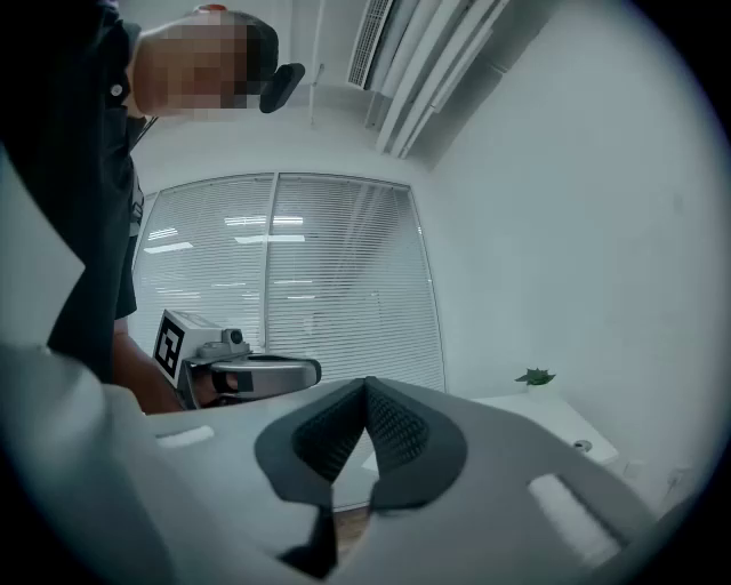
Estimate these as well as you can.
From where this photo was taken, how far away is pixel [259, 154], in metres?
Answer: Around 1.067 m
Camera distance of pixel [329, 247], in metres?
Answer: Around 1.062 m
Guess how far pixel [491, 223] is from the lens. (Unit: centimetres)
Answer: Around 97.0 cm
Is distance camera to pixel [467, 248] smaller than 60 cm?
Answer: No
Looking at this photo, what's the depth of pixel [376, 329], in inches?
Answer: Around 40.5 in
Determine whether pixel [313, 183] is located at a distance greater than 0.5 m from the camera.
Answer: Yes
